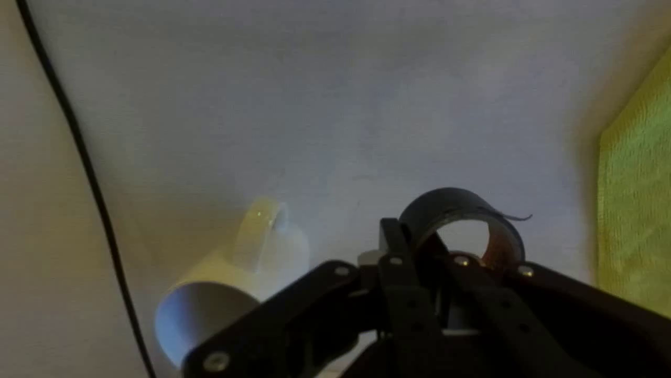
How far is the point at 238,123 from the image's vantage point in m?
0.286

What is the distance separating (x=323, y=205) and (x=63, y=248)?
26.1cm

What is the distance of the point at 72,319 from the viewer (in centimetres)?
40.1

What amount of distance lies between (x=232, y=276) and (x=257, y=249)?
1.9 centimetres

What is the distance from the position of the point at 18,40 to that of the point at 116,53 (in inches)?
3.27

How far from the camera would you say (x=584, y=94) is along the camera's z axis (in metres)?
0.240

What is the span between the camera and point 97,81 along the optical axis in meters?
0.295

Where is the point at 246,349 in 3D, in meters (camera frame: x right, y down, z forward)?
(-0.021, 0.036, 0.088)

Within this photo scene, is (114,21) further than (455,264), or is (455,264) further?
(114,21)

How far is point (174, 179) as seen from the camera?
316 millimetres

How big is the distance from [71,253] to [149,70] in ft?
0.672

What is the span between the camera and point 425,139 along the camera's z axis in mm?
266

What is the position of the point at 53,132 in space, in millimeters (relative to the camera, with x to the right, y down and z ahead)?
(-236, -49, 320)

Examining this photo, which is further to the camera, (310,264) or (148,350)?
(148,350)

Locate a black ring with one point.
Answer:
(451,200)

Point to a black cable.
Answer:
(108, 226)

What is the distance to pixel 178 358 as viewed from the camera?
235 millimetres

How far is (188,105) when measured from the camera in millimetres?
288

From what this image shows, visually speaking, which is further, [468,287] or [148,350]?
[148,350]
